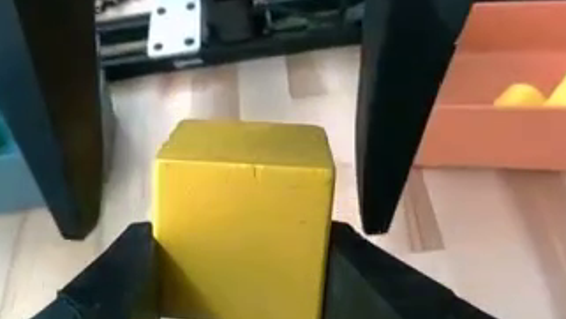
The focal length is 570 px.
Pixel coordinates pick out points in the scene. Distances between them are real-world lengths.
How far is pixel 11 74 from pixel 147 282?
45mm

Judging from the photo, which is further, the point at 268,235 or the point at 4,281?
the point at 4,281

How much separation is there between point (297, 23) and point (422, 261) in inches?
9.78

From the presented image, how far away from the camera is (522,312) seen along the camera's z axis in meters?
0.371

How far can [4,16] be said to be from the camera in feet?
0.288

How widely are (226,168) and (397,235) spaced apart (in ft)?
1.091

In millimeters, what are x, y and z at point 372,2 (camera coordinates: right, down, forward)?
(14, -26, 97)

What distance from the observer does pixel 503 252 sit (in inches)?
15.62

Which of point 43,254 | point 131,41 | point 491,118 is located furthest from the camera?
point 131,41

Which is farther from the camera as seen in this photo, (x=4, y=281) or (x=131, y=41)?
(x=131, y=41)

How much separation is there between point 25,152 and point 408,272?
68 millimetres

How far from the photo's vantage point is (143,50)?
0.544 metres

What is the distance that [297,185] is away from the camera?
0.094m

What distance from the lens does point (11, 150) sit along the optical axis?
1.603 ft

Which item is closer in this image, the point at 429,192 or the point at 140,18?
the point at 429,192

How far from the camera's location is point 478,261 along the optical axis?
0.394 m

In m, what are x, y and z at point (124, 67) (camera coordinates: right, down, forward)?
(-0.153, -0.089, 0.534)

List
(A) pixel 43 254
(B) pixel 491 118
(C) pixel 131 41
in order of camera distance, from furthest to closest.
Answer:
(C) pixel 131 41
(A) pixel 43 254
(B) pixel 491 118

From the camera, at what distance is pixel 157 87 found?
1.731ft

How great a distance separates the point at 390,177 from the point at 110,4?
1.924 feet

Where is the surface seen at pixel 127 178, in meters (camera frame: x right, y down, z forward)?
(-0.130, 0.016, 0.463)

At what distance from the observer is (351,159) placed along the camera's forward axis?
454 millimetres

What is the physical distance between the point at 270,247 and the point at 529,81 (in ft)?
1.439
